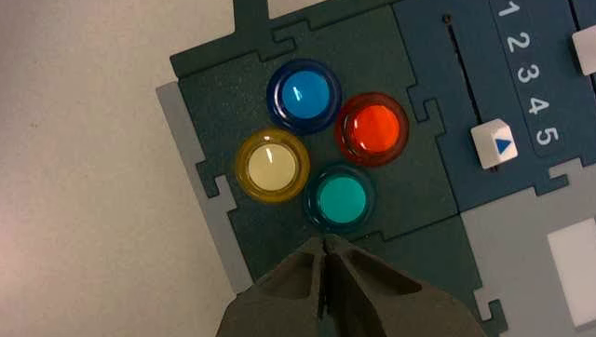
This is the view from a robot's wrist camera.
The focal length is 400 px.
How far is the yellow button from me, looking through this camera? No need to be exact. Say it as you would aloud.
seventeen centimetres
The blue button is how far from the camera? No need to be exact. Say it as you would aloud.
seventeen centimetres
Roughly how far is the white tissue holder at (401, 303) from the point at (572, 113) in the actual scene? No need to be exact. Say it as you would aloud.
white tissue holder not visible
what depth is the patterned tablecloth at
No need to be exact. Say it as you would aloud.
not visible
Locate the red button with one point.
(373, 128)
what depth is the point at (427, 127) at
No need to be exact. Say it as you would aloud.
eighteen centimetres
